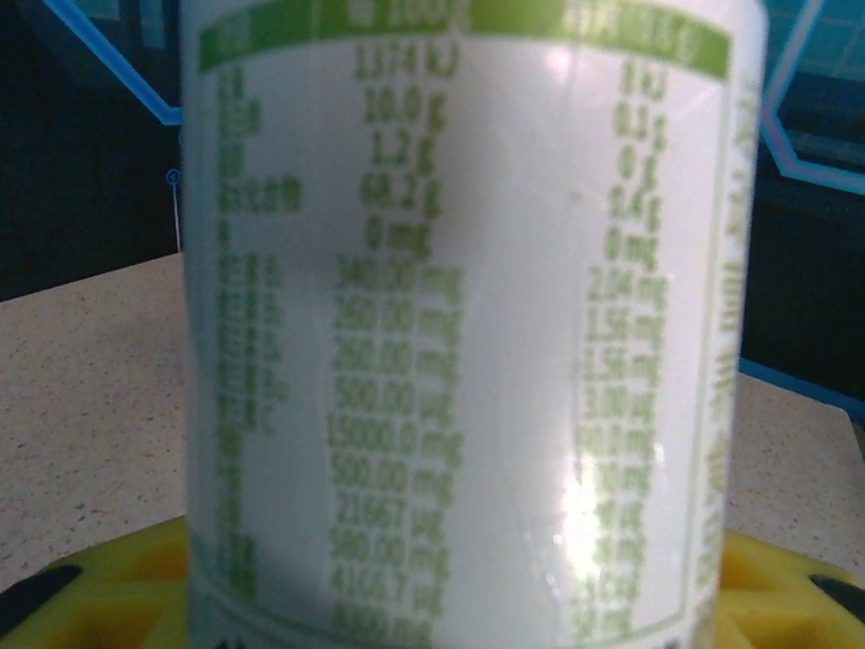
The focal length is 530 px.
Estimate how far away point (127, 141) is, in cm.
50.2
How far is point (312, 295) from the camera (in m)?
0.043
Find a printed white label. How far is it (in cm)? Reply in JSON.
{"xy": [460, 340], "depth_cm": 4.2}
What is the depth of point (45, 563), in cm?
26.2
